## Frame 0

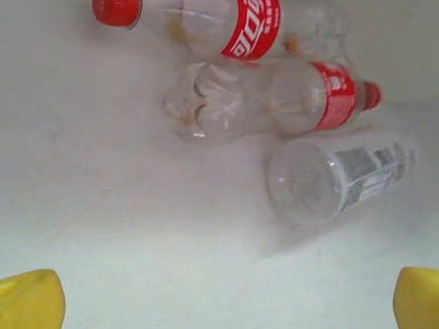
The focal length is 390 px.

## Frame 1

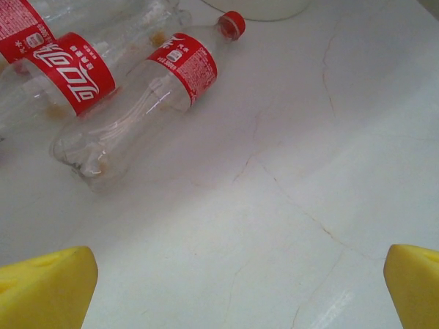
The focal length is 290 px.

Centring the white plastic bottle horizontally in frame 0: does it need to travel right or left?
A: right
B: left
B

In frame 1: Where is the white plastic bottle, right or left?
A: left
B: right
A

